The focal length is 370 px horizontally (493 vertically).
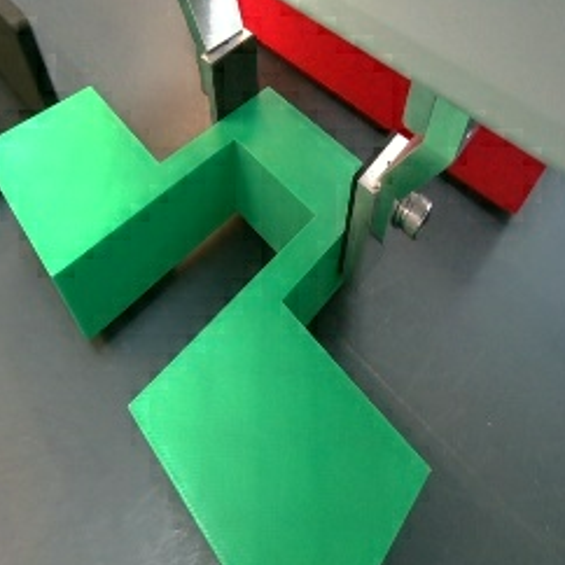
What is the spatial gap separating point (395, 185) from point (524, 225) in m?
0.11

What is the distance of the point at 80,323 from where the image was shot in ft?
0.44

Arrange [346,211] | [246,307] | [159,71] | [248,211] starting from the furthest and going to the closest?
[159,71] → [248,211] → [346,211] → [246,307]

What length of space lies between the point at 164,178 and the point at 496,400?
0.14 m

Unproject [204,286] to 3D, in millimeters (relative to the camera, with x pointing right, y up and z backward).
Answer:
(-33, -1, -151)

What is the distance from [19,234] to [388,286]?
0.16m

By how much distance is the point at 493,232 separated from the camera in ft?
0.58

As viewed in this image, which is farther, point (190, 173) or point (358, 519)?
point (190, 173)

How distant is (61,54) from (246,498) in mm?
228

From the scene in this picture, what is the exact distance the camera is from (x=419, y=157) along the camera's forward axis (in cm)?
10.3

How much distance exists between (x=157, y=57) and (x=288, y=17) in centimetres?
8.2

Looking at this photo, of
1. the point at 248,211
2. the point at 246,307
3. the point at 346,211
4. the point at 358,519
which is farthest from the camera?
the point at 248,211

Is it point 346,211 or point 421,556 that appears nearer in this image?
point 421,556

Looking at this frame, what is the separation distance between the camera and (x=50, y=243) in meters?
0.12

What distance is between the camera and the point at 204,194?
152 mm

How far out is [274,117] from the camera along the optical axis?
0.520 ft

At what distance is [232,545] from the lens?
85mm

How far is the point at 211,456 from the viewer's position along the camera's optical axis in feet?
0.31

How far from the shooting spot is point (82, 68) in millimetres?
210

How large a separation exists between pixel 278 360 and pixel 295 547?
0.04 m

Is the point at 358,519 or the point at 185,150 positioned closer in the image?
the point at 358,519

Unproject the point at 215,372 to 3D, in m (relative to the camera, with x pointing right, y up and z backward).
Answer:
(-0.019, -0.019, -0.103)

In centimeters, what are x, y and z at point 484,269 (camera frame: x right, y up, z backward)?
(9.1, 0.4, -16.5)
